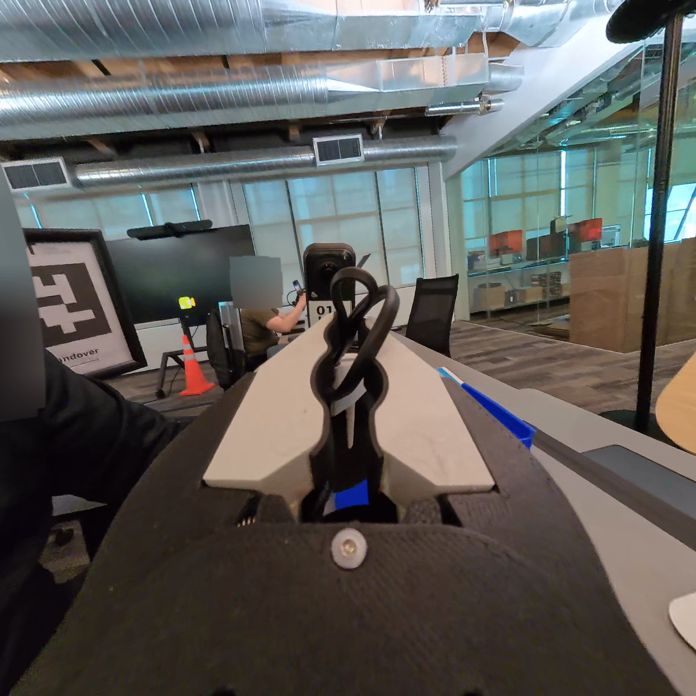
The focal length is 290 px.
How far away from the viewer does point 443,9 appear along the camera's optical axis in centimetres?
214.1

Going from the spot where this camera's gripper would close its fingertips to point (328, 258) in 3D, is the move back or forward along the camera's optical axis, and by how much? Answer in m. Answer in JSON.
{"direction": "forward", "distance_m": 0.096}

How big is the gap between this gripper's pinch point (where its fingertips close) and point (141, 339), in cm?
568.8

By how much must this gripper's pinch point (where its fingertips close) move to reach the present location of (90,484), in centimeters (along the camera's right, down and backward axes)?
(-30.0, 17.4, -18.7)

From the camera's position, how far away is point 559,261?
4.747m

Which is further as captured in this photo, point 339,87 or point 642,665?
point 339,87

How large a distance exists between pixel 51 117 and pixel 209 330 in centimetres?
237.8

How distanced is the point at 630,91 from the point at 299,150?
4.110 m

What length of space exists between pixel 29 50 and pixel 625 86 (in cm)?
559.0

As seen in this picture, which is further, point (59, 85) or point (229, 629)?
point (59, 85)

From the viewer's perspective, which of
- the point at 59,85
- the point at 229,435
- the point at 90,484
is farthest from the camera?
the point at 59,85

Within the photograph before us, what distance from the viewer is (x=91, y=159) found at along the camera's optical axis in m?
3.951

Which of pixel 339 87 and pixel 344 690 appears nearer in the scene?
pixel 344 690

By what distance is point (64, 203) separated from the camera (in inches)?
165.91

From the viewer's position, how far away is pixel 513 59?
313.2 centimetres

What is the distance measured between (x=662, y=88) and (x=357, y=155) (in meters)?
3.475

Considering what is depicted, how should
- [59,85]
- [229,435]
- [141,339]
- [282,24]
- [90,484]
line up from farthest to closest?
[141,339], [59,85], [282,24], [90,484], [229,435]

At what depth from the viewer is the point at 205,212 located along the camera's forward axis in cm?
439.3

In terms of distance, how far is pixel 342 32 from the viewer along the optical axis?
7.221ft

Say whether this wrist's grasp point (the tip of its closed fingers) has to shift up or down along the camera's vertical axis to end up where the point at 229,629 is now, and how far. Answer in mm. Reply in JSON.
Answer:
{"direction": "down", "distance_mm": 54}

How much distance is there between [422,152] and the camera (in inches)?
170.12

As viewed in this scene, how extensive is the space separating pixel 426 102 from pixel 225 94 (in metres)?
2.026

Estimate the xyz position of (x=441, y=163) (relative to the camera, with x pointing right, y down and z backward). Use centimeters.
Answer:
(150.7, -297.1, -469.8)

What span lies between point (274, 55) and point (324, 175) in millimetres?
2075

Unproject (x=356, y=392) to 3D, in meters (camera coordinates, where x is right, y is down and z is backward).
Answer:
(0.004, 0.022, -0.148)

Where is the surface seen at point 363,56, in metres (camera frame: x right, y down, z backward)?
(0.153, -2.888, -2.892)

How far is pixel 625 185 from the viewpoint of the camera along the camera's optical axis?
3897 mm
